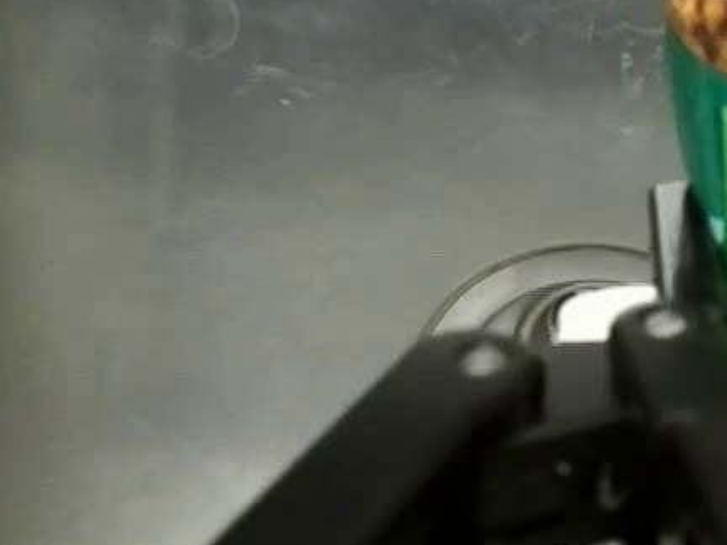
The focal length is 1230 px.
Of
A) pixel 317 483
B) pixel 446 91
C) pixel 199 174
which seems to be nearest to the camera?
pixel 317 483

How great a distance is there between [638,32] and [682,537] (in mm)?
240

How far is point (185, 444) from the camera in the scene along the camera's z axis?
41.9 cm

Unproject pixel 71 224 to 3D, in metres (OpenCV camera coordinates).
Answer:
(-0.082, -0.015, 0.380)

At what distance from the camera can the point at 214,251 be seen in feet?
1.24

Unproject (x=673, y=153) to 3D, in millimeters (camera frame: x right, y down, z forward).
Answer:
(87, -33, 336)

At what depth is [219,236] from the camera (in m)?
0.38

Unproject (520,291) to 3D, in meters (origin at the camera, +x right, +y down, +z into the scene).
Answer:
(0.047, 0.006, 0.371)

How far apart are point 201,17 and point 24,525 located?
187mm

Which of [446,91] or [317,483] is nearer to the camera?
[317,483]

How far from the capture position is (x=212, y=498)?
16.89 inches

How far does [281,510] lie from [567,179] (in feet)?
0.84

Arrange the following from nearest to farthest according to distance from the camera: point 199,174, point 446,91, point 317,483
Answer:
1. point 317,483
2. point 446,91
3. point 199,174

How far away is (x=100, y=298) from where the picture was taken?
1.288ft

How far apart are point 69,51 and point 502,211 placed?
12.6cm

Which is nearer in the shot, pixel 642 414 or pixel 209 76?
pixel 642 414

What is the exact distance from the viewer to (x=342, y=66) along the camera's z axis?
34.1 cm

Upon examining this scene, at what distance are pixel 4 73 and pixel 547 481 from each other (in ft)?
0.90

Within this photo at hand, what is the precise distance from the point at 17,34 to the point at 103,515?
0.17m

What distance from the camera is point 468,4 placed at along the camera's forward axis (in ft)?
1.07

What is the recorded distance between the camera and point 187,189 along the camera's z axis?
1.211 feet

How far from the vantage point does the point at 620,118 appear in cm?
33.4

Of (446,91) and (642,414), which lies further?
(446,91)
